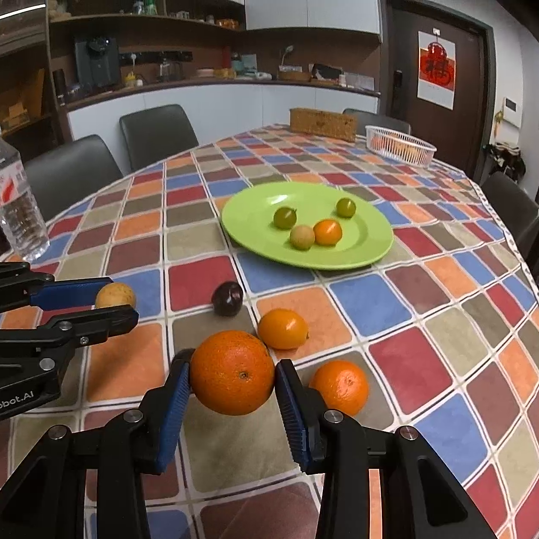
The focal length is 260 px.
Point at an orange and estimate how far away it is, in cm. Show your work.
Position in the image: (232, 366)
Endpoints: (232, 330), (232, 415)
Size in pixels = 415 - 330 = 85 px
True size ≈ 3.9 cm
Distance from the camera = focal length · true size / size in pixels = 260 · 3.9 / 85 = 11.9 cm
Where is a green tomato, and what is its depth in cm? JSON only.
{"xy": [284, 217], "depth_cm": 30.3}
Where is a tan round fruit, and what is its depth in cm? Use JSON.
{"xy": [115, 294], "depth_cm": 14.7}
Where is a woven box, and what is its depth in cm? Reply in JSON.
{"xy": [305, 120], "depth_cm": 80.7}
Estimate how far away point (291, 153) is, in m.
0.611
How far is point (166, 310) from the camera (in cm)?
23.6
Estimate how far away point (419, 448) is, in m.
0.056
